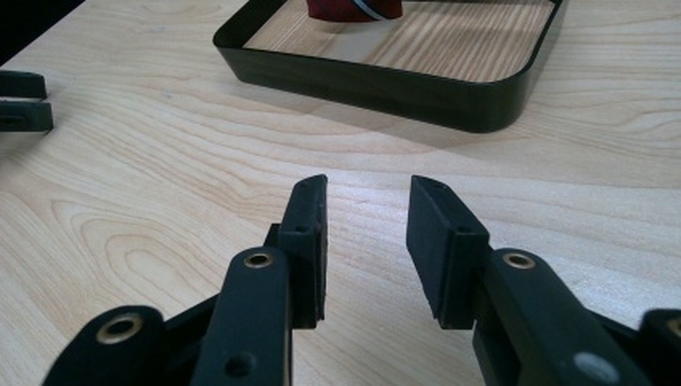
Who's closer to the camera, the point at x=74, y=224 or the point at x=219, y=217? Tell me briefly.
Closer: the point at x=219, y=217
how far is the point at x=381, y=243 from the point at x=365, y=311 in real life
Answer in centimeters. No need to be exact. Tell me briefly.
My estimate is 3 cm.
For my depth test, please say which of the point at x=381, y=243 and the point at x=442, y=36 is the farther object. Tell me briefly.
The point at x=442, y=36 is more distant.
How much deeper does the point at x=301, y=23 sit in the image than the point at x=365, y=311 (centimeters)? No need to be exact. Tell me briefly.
Just about 12 cm.
